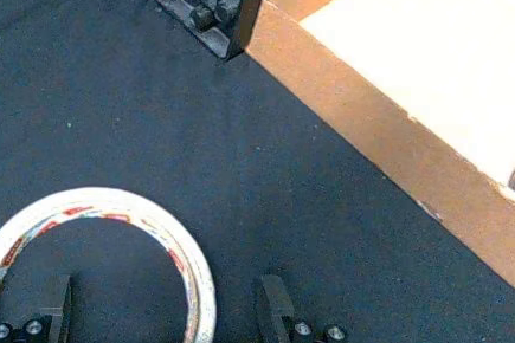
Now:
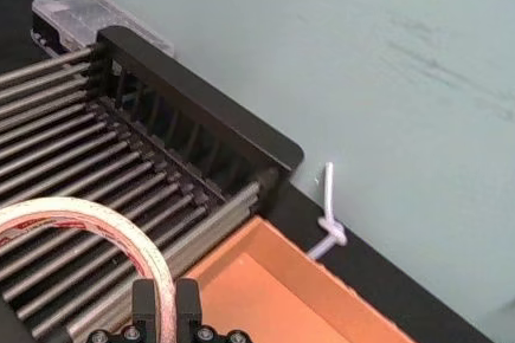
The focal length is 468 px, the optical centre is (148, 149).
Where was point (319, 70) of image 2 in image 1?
out of view
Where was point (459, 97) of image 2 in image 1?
out of view
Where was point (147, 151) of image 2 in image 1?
out of view
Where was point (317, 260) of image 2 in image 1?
out of view
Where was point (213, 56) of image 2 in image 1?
out of view
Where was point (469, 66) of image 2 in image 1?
out of view
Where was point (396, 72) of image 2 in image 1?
out of view
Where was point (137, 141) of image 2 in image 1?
out of view
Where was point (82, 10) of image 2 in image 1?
out of view
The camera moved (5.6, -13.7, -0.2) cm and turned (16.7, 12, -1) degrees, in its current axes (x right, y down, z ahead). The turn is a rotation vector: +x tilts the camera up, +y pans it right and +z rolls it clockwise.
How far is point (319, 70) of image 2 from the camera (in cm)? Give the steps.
In image 1: out of view, so can't triangulate
Depth by eye: about 39.9 cm
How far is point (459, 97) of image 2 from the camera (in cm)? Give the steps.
In image 1: out of view, so can't triangulate
Depth by eye: about 32.9 cm
